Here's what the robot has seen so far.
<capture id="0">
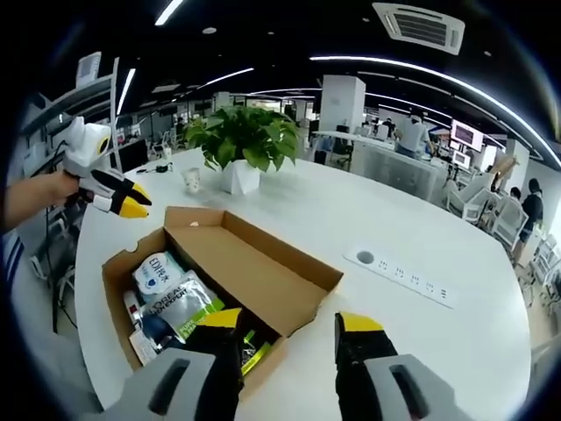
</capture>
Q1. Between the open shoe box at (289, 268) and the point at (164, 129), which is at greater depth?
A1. The point at (164, 129)

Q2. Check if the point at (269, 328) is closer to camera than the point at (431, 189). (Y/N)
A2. Y

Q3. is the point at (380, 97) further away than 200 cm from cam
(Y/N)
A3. Y

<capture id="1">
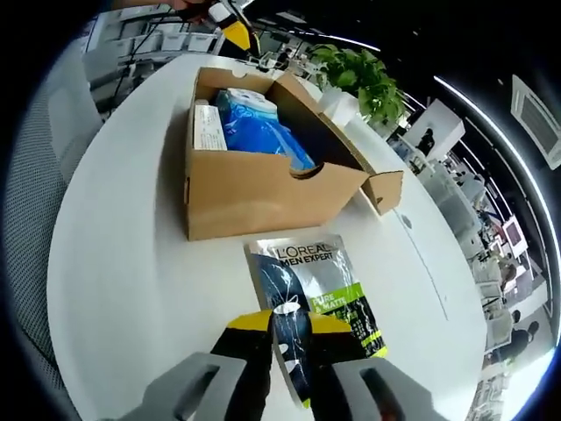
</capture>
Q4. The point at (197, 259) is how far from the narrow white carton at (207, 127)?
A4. 11.6 cm

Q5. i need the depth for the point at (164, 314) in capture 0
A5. 17.5 cm

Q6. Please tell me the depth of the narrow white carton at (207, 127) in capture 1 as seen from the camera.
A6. 13.7 cm

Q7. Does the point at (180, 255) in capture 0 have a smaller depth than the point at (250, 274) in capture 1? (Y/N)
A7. N

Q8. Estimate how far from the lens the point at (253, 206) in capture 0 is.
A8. 54.9 cm

